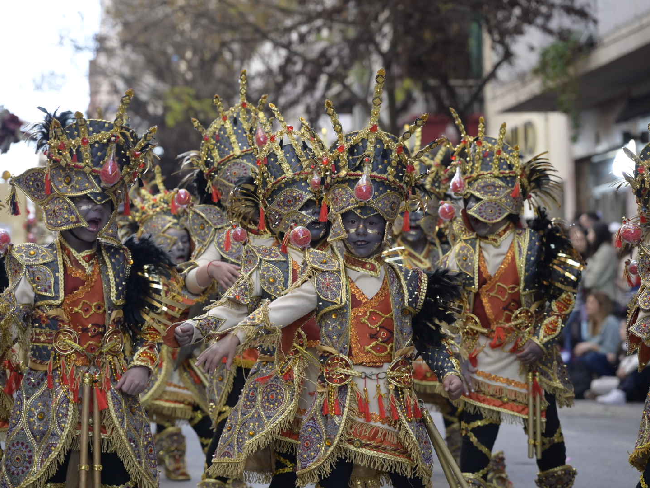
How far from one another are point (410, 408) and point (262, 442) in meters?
0.85

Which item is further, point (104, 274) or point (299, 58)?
point (299, 58)

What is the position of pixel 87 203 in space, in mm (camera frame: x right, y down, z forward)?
(-1299, -221, 12087)

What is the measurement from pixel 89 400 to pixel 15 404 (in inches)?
17.0

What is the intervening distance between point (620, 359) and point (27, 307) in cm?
1623

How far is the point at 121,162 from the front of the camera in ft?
40.9

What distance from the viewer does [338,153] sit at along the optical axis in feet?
38.3

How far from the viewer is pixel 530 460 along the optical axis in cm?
1976

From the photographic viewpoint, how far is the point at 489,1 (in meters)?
34.7

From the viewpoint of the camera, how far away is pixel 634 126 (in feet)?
124

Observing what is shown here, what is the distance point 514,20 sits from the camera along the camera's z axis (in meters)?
36.9

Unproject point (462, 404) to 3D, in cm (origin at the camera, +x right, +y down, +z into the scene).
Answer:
(94, 109, 1508)

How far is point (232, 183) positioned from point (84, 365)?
4.58m

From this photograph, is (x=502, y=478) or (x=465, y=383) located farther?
(x=502, y=478)

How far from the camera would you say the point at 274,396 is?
11.9 m

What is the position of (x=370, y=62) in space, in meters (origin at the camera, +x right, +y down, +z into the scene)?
(0.80, -3.20, 38.84)

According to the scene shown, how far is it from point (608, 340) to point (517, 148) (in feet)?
40.1

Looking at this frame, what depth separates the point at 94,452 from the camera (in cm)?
1155

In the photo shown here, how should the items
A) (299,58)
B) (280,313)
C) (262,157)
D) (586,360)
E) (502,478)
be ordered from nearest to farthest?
(280,313), (262,157), (502,478), (586,360), (299,58)

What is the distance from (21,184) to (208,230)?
13.9 ft

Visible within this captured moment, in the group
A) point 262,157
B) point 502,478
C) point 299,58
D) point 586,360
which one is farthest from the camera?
point 299,58

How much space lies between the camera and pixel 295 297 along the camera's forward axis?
11.3 metres

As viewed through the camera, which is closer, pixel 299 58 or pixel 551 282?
pixel 551 282
